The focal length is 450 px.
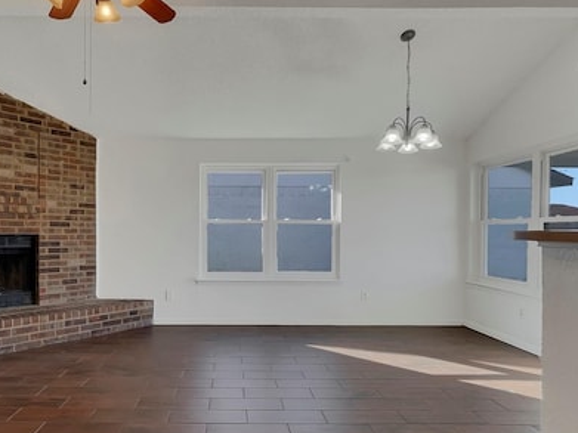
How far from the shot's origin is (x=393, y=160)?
5.43m

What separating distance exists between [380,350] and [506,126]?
2.51 metres

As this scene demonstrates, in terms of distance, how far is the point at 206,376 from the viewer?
3.35 meters

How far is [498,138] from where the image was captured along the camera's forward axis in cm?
491

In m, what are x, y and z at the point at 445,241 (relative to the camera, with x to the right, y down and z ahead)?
(1.75, 0.30, 5.47)

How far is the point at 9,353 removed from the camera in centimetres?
374

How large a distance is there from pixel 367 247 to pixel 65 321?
340cm

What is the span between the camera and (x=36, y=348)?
395 cm

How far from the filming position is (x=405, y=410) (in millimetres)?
2902

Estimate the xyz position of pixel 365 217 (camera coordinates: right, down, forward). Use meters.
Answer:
(0.85, 0.03, 5.41)

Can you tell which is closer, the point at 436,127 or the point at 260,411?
the point at 260,411

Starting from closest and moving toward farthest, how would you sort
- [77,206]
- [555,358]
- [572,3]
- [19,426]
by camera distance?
[555,358] < [19,426] < [572,3] < [77,206]

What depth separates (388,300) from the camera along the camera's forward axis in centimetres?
542

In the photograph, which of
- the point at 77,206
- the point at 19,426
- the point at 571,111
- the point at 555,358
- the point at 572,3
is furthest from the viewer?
the point at 77,206

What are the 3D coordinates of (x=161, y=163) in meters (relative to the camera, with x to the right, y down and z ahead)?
(-1.50, -0.62, 5.16)

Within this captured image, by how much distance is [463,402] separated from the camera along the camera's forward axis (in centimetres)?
309

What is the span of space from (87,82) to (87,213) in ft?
5.14

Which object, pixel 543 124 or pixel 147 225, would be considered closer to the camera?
pixel 543 124

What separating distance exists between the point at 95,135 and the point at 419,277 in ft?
13.3

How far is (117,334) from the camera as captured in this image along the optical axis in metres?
4.60

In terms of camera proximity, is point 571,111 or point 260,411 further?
point 571,111

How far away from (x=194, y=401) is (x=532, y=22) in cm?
372

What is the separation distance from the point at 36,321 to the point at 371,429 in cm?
324
